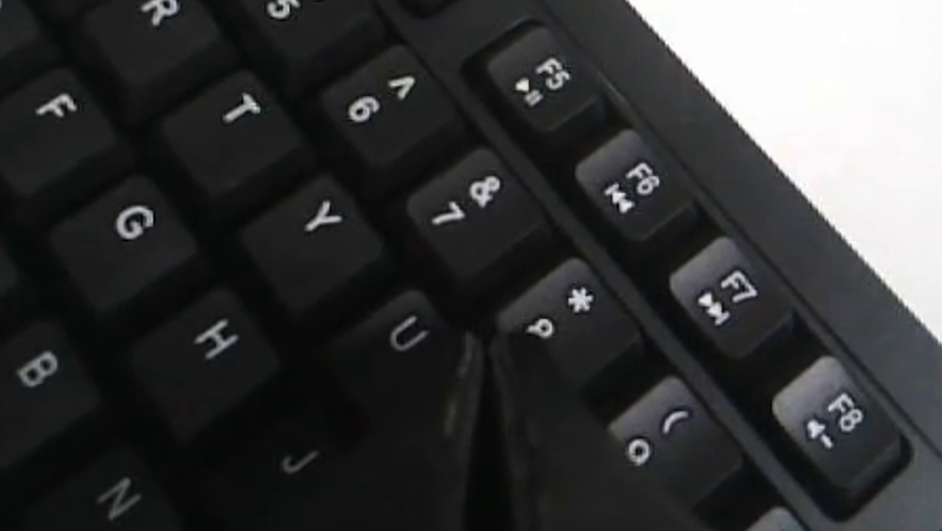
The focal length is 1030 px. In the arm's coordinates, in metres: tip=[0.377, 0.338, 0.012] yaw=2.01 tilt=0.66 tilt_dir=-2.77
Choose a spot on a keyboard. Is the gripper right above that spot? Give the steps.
Keyboard: at (217, 93)
Spot straight below the gripper: (479, 465)
Error right in the picture: about -0.035 m
Error up in the picture: about 0.047 m
Picture right, in the arm's axes = (cos(yaw), sin(yaw)) = (cos(2.01), sin(2.01)) = (-0.425, 0.905)
Picture up, in the arm's axes = (-sin(yaw), cos(yaw)) = (-0.905, -0.425)
Move = error right * picture right + error up * picture up = -0.035 * (-0.425, 0.905) + 0.047 * (-0.905, -0.425) = (-0.028, -0.052) m
New position = tip + move = (0.377, 0.338) + (-0.028, -0.052) = (0.349, 0.286) m
Distance to move = sqrt((-0.028)^2 + (-0.052)^2) = 0.059 m
Lined up (within 0.02 m)? 0.059 >= 0.02, so no
